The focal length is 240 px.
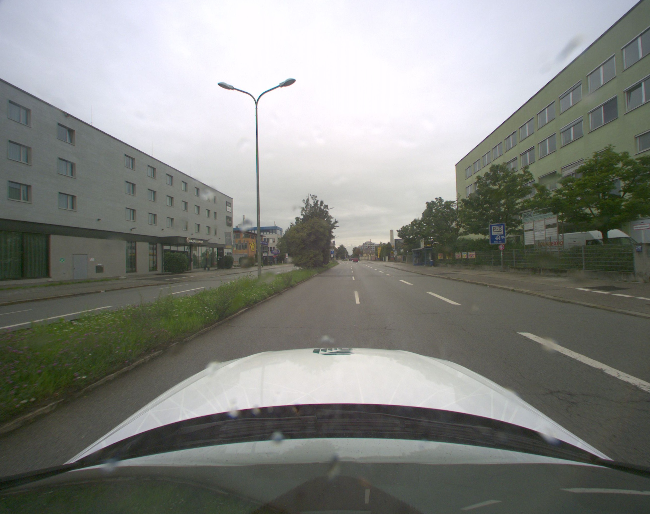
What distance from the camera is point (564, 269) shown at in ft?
46.2

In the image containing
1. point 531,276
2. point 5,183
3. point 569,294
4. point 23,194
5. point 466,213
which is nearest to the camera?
point 569,294

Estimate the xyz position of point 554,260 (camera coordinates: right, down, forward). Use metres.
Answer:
(15.01, 0.34, 16.20)

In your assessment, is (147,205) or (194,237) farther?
(194,237)

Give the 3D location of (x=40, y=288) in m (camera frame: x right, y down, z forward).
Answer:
(-19.08, 2.12, 16.06)

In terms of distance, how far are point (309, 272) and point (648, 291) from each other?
57.8 feet

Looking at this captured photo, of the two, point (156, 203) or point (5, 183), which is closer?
point (5, 183)

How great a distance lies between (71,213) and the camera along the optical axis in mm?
22897

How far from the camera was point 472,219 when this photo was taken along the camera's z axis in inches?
913

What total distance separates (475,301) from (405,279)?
877cm

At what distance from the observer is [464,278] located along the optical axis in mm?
16550

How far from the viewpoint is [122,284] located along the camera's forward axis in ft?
60.6

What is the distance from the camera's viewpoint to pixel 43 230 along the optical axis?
20726mm

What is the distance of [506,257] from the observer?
1898 cm

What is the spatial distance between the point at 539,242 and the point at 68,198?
41823 millimetres

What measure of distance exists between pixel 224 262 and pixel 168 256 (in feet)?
42.2

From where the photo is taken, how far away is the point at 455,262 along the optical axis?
2698 cm

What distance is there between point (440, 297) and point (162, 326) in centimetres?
885

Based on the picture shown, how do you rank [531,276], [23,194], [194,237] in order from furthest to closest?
[194,237]
[23,194]
[531,276]

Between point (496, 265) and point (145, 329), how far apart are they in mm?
23523

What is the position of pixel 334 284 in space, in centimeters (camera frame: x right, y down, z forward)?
(28, 169, 1435)

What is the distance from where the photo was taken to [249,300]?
7.59 meters

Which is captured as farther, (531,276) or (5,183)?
(5,183)
